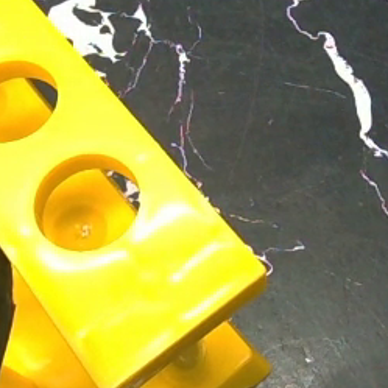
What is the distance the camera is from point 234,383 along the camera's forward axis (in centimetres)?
20.2

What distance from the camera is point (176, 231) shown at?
134mm

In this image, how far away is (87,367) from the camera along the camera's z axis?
126mm

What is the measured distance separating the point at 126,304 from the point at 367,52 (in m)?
0.175

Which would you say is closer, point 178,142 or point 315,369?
point 315,369

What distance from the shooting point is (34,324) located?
0.681ft

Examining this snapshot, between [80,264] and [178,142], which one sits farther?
[178,142]

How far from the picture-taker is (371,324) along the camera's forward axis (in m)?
0.217

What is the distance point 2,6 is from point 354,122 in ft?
0.457

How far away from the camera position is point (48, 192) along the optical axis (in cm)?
14.4

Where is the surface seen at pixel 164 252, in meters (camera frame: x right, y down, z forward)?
(-0.006, 0.011, 0.132)

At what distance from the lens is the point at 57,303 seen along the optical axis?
13.0 cm

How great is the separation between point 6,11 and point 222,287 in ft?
0.279

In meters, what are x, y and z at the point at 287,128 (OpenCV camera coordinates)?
(0.035, -0.024, 0.250)

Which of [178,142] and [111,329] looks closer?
[111,329]

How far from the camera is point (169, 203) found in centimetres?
13.6
